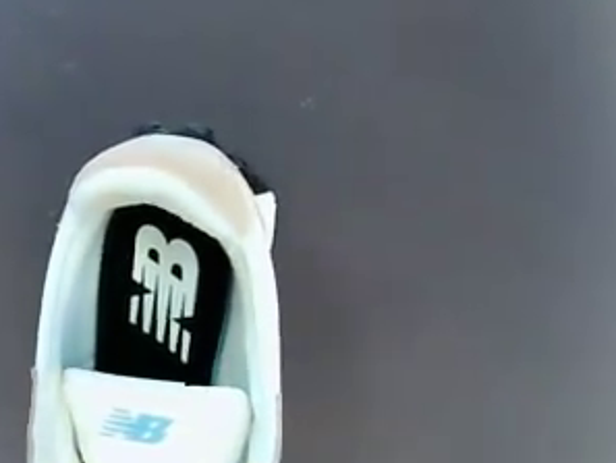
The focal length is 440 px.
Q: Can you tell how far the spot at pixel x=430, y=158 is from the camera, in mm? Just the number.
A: 254
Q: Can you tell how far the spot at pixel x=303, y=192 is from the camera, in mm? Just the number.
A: 238
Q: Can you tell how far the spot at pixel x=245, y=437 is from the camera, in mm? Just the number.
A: 142
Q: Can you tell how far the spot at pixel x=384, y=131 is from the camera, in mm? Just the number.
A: 249
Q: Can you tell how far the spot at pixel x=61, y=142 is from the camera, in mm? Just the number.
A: 215
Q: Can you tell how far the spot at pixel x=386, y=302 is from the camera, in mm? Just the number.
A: 245
